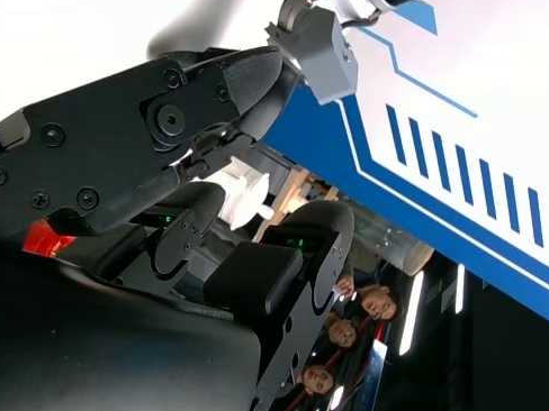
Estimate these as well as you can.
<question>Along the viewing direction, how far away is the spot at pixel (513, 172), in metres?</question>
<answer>1.06</answer>
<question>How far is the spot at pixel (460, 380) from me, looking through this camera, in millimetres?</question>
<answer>3808</answer>
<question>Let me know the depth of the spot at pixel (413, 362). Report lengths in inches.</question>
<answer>180</answer>
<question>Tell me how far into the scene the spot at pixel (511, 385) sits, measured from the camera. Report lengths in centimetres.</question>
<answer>328</answer>
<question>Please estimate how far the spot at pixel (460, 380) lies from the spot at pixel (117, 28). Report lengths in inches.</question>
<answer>166</answer>
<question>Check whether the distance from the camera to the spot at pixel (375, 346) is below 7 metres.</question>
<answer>Yes</answer>
